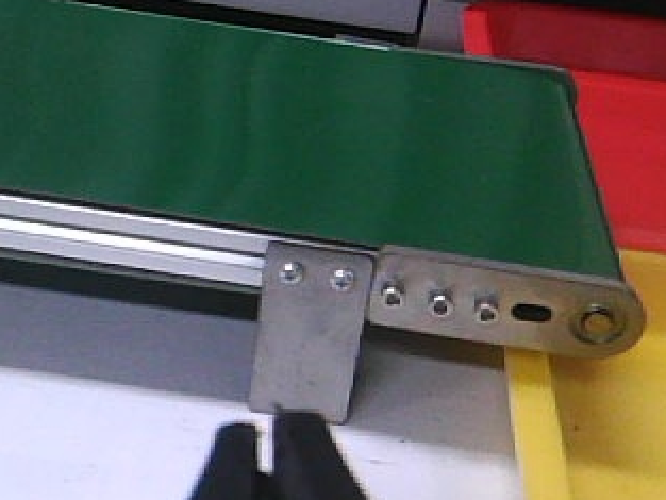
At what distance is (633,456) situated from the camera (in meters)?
0.35

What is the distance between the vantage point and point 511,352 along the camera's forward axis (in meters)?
0.34

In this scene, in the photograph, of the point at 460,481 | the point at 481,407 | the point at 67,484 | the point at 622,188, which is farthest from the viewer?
the point at 622,188

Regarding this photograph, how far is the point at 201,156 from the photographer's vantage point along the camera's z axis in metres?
0.35

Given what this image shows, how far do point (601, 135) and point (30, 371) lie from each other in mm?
330

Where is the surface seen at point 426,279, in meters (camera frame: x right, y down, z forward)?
(0.028, 0.009, 0.316)

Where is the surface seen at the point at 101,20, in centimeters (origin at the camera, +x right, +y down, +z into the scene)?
(-9.6, -9.5, 42.7)

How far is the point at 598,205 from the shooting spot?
354mm

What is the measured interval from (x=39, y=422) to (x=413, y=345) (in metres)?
0.14

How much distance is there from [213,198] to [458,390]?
0.11 metres

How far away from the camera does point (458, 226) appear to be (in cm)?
33.2

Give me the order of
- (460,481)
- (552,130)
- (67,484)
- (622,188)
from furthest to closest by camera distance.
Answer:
(622,188)
(552,130)
(460,481)
(67,484)

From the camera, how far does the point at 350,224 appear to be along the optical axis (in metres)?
0.33

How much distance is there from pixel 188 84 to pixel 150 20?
0.193 ft

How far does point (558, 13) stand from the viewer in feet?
1.98

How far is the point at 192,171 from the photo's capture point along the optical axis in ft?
1.11

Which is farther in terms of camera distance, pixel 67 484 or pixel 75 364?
pixel 75 364

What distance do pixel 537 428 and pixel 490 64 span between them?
0.18 m

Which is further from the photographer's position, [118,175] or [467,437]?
[467,437]

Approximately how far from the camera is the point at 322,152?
1.183 feet

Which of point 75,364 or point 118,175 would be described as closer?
point 118,175

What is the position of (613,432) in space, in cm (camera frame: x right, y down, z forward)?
(9.4, 6.1, 36.3)

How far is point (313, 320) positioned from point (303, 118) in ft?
0.29
